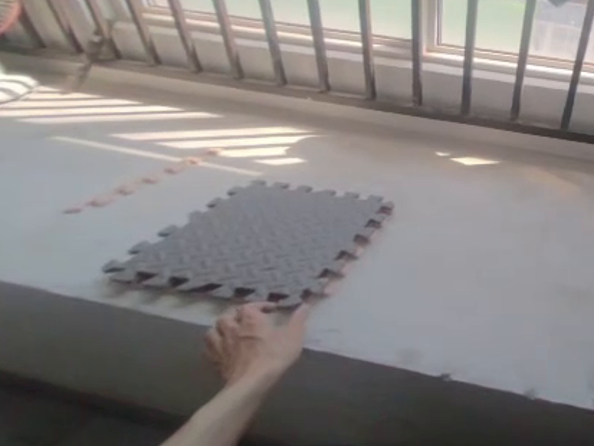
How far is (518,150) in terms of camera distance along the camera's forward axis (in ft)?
3.24

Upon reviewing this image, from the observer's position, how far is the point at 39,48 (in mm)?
1662

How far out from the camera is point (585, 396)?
0.54m

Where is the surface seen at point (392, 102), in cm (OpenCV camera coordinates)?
(18.4, -36.9, 110.5)

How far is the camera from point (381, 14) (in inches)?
104.10

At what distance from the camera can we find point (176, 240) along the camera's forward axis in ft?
3.02

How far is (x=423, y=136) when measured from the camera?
1133 mm

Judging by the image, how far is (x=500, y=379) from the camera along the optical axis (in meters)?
0.59

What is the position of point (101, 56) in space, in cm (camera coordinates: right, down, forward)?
(-51.2, -61.0, 152.9)

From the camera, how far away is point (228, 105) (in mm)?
1442

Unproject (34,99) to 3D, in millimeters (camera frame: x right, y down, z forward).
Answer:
(-659, -470, 1636)

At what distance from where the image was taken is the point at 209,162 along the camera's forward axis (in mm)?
1186

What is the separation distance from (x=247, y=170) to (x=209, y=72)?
1.488ft
